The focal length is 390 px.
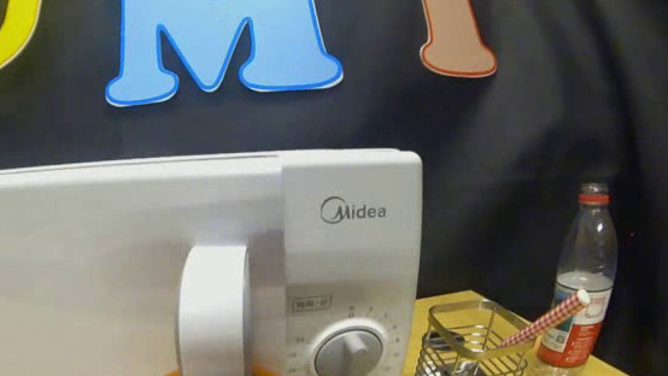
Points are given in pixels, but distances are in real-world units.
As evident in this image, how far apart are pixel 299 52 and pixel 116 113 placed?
0.889 ft

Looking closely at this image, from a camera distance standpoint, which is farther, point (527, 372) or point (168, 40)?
point (168, 40)

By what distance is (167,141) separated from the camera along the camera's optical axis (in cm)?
48.7

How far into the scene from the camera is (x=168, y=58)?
483mm

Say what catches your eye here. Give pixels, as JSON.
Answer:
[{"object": "clear water bottle", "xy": [589, 251]}, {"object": "round dial", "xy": [350, 357]}, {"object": "wire basket", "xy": [462, 369]}, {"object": "vertical white handle", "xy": [215, 309]}, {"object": "white microwave", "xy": [350, 248]}]

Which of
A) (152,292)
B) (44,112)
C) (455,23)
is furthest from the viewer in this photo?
(455,23)

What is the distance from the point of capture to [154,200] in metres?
0.127

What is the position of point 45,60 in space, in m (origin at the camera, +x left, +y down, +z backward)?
(0.411, -0.235, -0.447)

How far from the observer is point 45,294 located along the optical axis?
0.379 feet

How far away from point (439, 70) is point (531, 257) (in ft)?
1.168

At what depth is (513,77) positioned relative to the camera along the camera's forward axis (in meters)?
0.569

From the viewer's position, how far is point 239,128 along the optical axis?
0.503 metres

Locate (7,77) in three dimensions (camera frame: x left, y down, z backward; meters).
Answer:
(0.479, -0.214, -0.432)

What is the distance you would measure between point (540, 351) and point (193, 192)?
1.155 ft

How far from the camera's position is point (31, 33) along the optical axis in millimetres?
439

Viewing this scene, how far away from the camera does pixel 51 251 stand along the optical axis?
0.380 feet

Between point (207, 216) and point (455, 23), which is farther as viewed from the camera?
point (455, 23)

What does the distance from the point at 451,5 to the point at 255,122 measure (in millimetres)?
389
